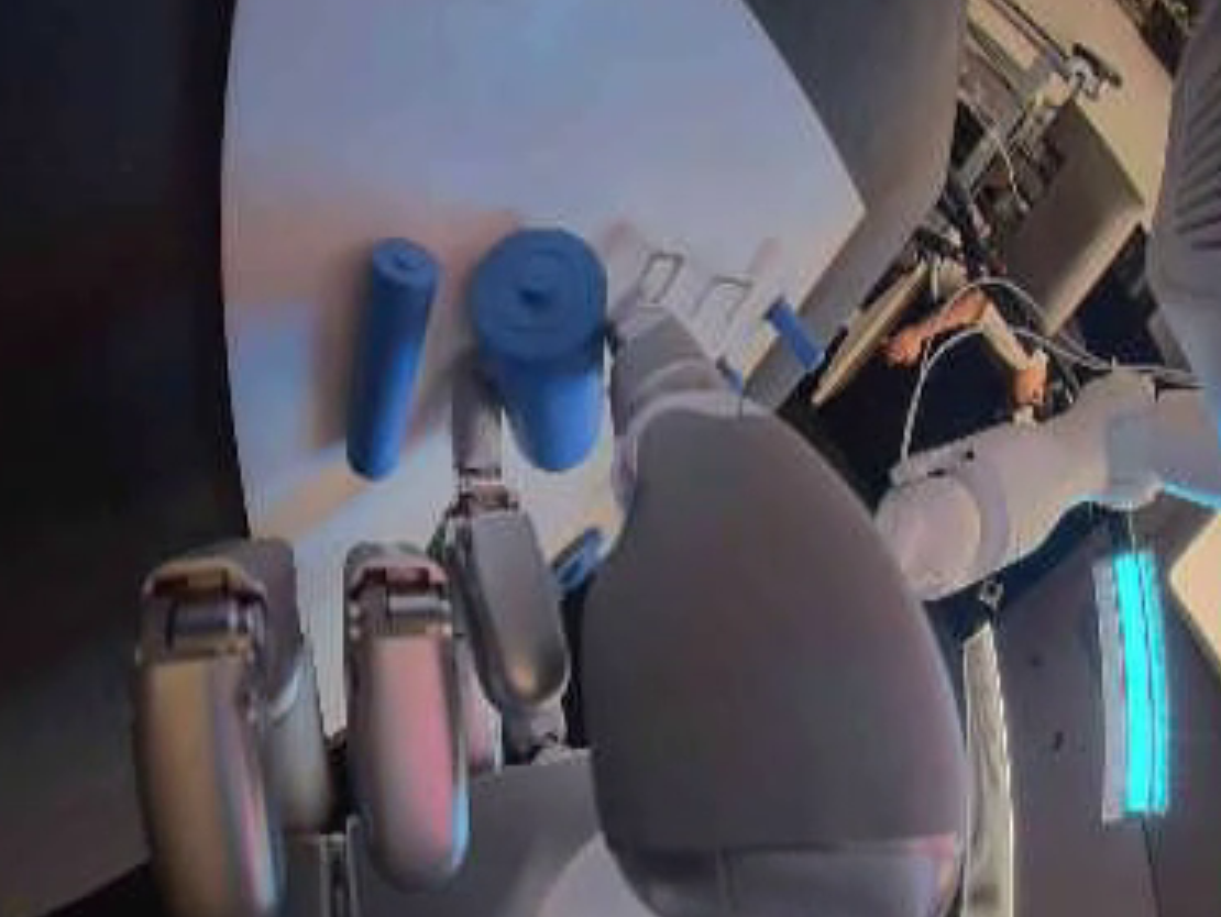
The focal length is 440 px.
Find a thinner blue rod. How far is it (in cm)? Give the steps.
Position in the image: (387, 357)
Opposite edges: (373, 480), (405, 241)
Size in the image = √((405 − 373)² + (480 − 241)²) = 241 px
Real size ≈ 4.7 cm
Depth = focal length × real size / size in the image = 440 × 4.7 / 241 = 8.6 cm
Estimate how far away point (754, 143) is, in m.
0.140
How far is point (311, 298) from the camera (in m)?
0.079
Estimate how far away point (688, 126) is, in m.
0.115
